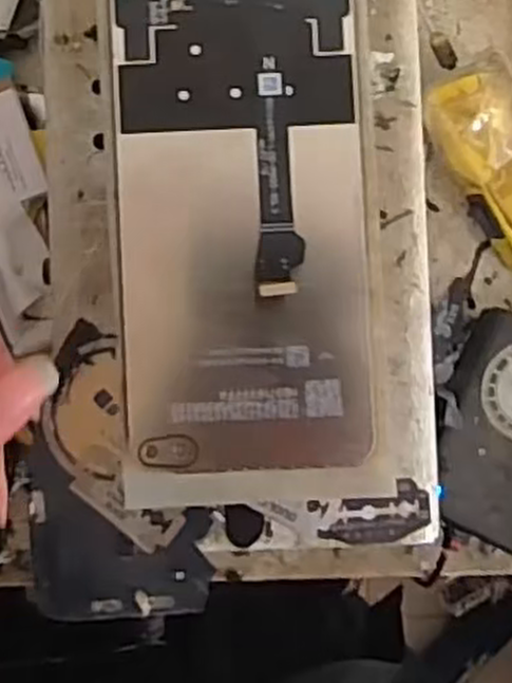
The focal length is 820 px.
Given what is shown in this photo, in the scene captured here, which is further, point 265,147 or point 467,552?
point 467,552

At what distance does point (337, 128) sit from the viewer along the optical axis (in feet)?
0.775

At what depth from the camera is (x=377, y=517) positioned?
30.3cm

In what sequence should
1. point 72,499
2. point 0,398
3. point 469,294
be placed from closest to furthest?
point 0,398, point 72,499, point 469,294

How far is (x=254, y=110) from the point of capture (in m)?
0.234

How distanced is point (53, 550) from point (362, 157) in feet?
0.578

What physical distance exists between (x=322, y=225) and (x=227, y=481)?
0.260 feet

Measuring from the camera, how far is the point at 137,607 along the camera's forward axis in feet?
0.978

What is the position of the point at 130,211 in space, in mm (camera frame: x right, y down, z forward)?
(-37, -38, 236)

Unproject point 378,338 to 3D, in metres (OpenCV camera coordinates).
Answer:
(0.035, -0.001, 0.244)

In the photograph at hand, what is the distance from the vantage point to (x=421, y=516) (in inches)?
11.95

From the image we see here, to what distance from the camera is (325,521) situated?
30.3 centimetres

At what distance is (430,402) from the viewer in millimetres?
304

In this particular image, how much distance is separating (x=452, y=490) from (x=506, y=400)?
4.3 cm

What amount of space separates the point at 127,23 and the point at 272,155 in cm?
5.8

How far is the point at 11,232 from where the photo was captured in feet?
1.097

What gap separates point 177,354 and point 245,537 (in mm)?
89

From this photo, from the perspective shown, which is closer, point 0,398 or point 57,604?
point 0,398

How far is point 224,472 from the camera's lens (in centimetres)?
24.5

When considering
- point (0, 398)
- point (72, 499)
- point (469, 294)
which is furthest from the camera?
point (469, 294)

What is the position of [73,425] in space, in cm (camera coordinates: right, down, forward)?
(-6.6, 3.0, 29.7)

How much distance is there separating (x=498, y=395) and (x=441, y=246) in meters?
0.070
